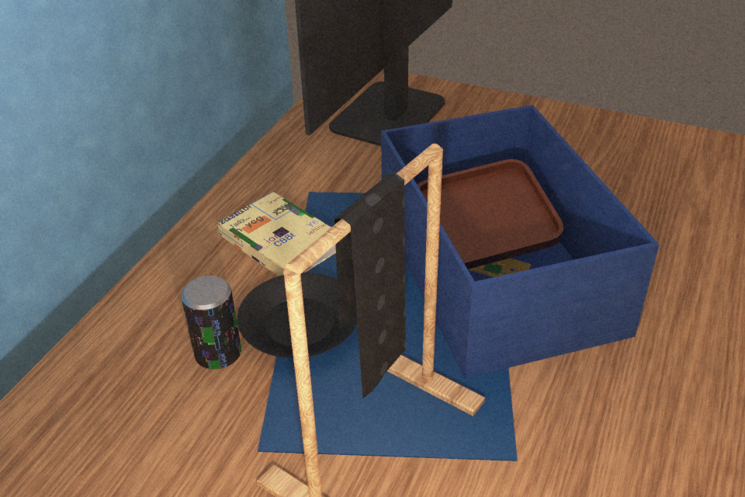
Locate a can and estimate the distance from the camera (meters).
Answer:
(212, 321), 1.081 meters

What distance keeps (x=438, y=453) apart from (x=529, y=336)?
0.20m

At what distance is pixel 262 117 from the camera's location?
1873 millimetres

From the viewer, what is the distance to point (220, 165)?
5.738 ft

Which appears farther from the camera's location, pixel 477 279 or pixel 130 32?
pixel 130 32

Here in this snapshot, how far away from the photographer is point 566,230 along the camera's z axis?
4.276 feet

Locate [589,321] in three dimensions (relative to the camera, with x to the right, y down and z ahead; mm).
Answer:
(296, 100, 1122)

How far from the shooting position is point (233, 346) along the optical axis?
3.708 feet

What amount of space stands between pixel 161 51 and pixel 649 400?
1.00 meters

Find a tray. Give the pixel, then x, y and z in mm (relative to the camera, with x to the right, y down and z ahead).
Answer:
(496, 213), at (190, -54, 1263)

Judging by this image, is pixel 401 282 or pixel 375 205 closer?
pixel 375 205

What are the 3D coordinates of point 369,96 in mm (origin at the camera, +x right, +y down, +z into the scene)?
(-7, -315, 1707)

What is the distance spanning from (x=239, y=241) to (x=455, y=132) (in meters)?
0.39

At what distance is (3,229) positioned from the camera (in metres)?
1.22

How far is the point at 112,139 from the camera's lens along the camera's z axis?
1.40 m

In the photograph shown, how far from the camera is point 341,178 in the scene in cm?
149.7

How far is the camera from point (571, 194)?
1.26 metres

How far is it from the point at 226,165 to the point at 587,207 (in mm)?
851

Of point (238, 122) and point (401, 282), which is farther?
point (238, 122)
